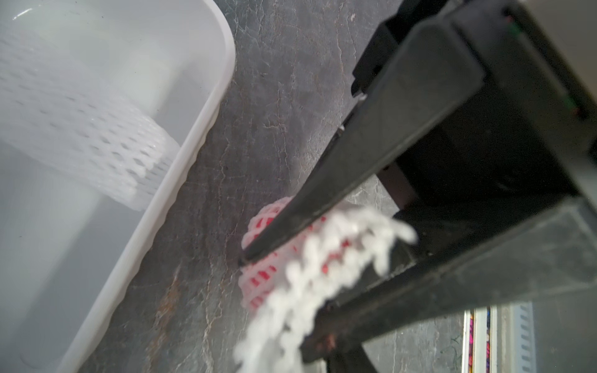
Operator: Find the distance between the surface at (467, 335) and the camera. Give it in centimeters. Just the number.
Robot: 23.6
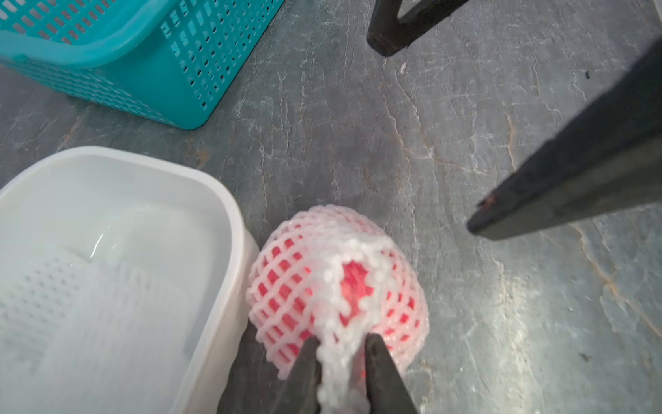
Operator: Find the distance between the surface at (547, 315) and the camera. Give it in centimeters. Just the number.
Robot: 16.4
